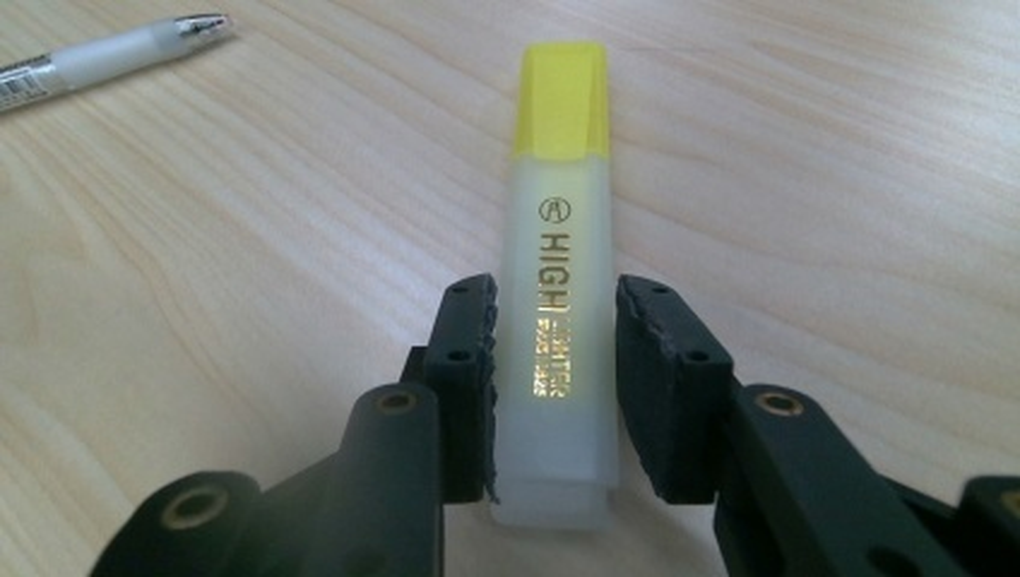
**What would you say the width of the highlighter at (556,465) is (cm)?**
2 centimetres

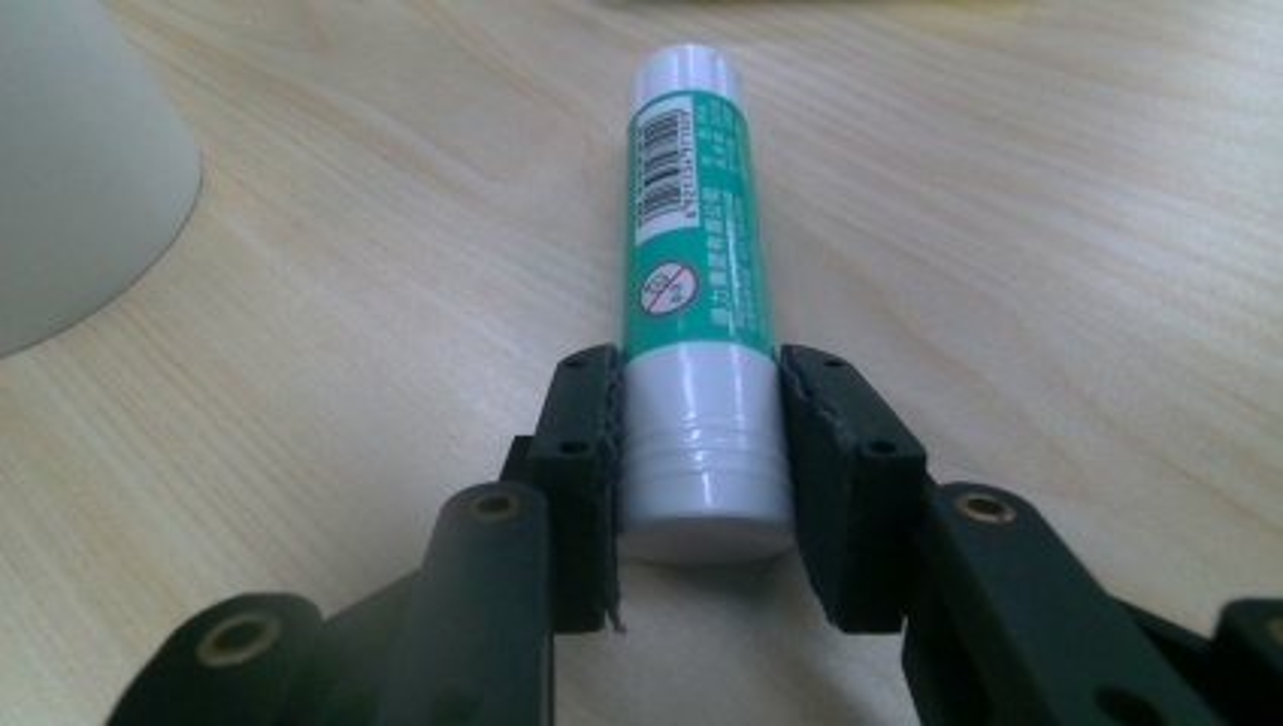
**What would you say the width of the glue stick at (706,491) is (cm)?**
2 centimetres

